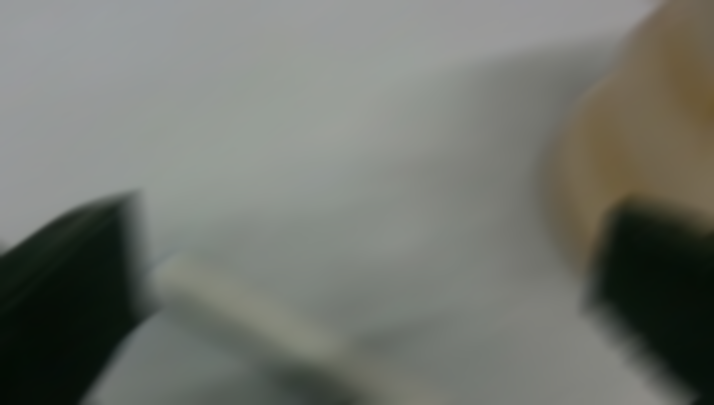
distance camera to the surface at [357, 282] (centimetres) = 15.3
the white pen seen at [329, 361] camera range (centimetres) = 13.9
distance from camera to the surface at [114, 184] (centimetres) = 16.3
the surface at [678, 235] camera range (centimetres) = 7.8
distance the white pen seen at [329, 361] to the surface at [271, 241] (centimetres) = 4.4
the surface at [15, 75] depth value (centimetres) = 18.2
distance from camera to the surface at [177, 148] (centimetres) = 17.1
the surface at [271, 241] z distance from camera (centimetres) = 15.7
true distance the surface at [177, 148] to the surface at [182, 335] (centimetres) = 7.1
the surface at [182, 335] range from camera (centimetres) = 14.0
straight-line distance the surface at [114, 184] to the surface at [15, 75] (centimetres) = 7.4
